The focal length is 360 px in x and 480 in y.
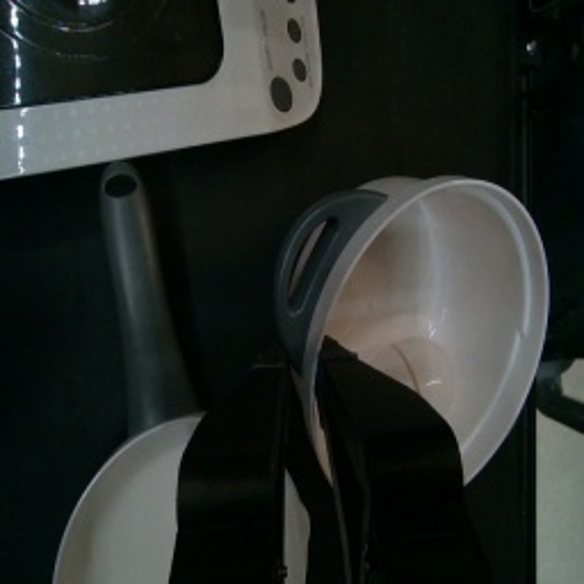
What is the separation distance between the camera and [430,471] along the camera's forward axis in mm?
71

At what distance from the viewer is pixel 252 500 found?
0.070 meters

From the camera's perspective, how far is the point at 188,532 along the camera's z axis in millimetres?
69

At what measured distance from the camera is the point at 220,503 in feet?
0.228
